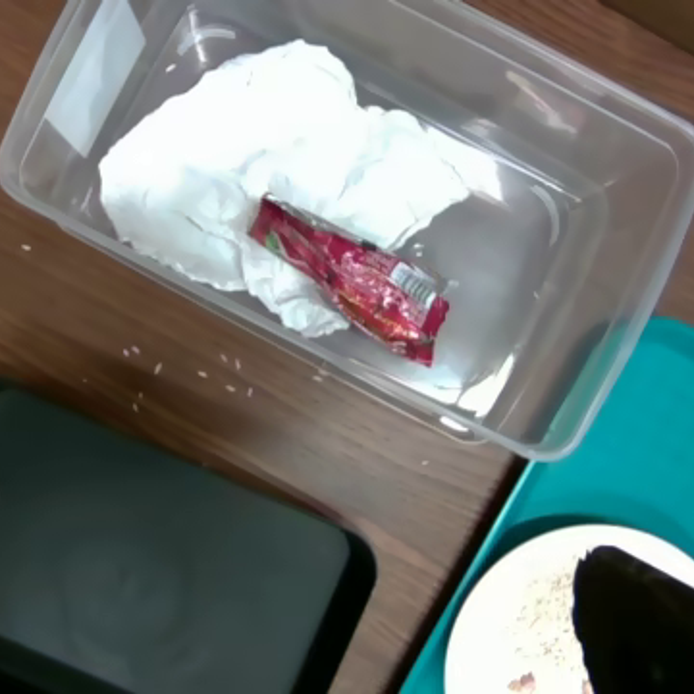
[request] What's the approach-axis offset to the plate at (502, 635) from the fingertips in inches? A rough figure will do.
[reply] 8
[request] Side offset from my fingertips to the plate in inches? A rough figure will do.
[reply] 5 right
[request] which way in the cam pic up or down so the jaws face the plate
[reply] down
